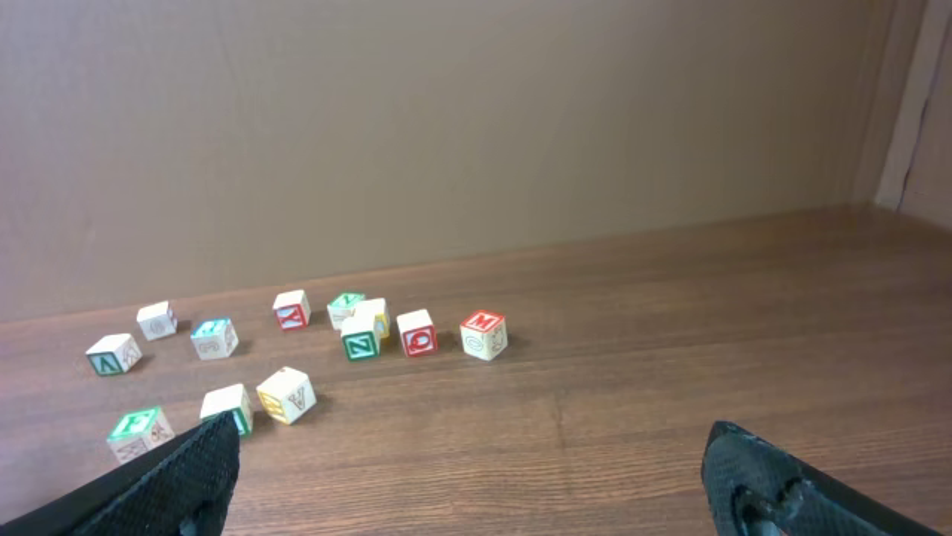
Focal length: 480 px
**Project the fingertip-to-bee-and-Y cube at [143, 431] vector onto the approach axis: how long is it (inches)? Just the number.**
7.9

**Where does the bee-and-Y cube at [143, 431] sit laterally compared with the fingertips (inches)? Just the number. Positive means left.**
9.8

**After going 20 in forward, am I still short of the animal cube at [286, 392]?**
No

**What left-right shift would put the TCP in line with the animal cube at [286, 392] (inches)? Just the number. Count left as positive.**
5.8

